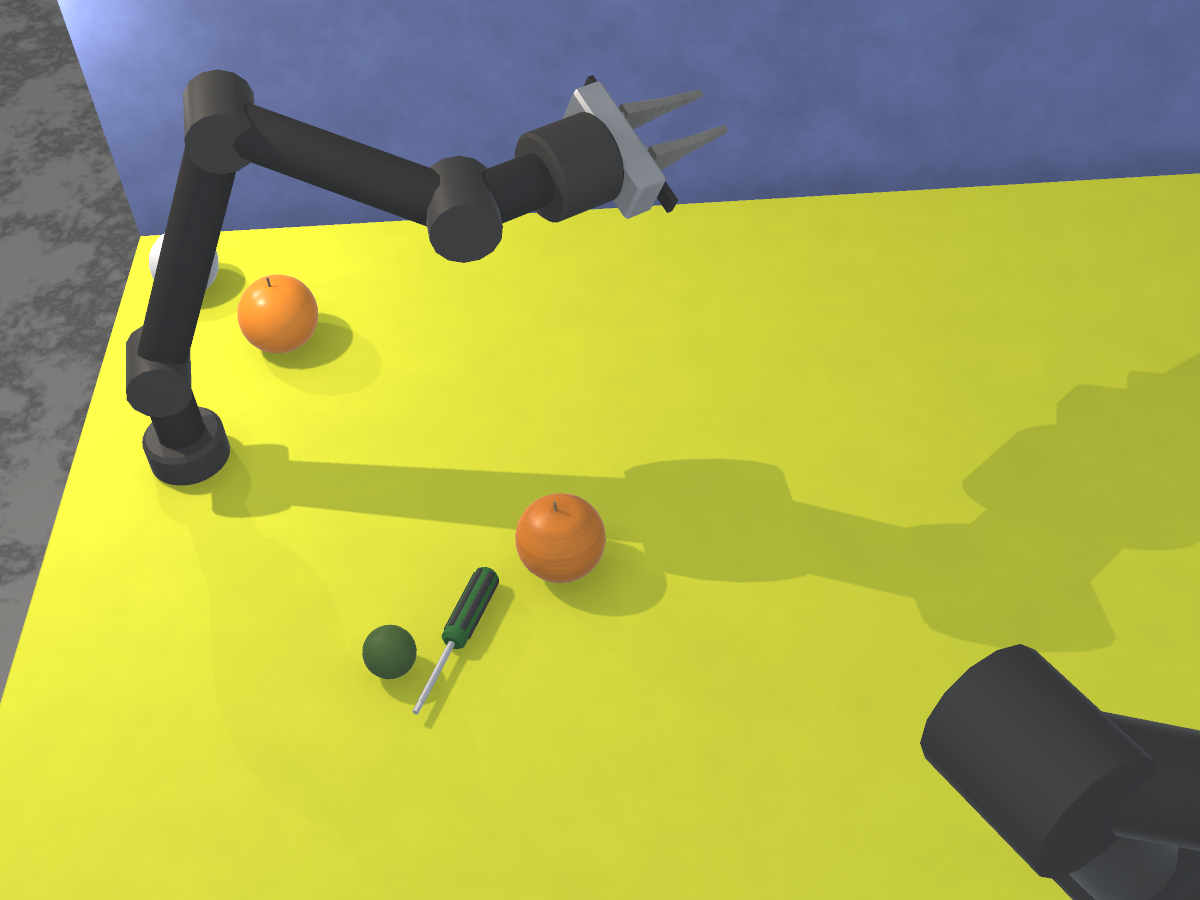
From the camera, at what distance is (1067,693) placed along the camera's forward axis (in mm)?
895

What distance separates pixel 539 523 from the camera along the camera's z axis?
4.880 feet

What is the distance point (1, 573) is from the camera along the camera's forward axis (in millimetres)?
2685

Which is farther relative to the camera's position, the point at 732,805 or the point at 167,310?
the point at 167,310

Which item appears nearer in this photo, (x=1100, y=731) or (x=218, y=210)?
(x=1100, y=731)

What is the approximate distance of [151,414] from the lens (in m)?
1.58

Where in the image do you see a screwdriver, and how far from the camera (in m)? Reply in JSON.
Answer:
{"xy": [463, 621], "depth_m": 1.482}

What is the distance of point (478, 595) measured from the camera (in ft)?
4.92

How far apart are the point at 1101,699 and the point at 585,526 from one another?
41.9 cm

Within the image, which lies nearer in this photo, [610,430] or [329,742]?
[329,742]

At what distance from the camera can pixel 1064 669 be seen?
142.1 centimetres

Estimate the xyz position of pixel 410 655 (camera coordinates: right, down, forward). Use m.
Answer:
(-0.148, 0.161, 1.456)

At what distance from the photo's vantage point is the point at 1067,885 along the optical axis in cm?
107.9

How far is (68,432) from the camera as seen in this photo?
2876mm

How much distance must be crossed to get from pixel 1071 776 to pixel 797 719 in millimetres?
561

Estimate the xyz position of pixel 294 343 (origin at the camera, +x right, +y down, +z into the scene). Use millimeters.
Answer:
(-284, -99, 1726)

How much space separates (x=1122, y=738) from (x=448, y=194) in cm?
68.7

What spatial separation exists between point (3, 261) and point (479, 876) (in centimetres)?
216.0
